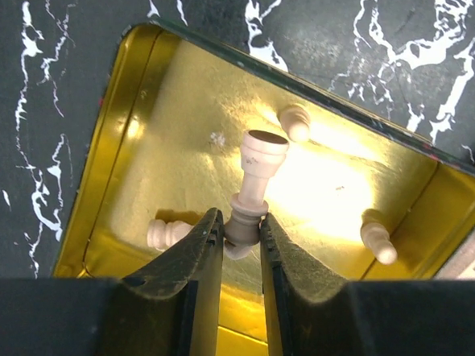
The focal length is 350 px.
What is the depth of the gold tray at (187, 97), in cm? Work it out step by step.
Real span ≈ 19.1 cm
Opposite edges: (92, 143), (455, 248)
Span in pixels = √((455 - 92)² + (248 - 143)²) = 378 px
Depth = focal length × real span / span in pixels = 350 × 19.1 / 378 = 17.7 cm
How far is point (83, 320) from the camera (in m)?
0.031
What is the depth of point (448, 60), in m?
0.179
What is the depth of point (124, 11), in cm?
17.6
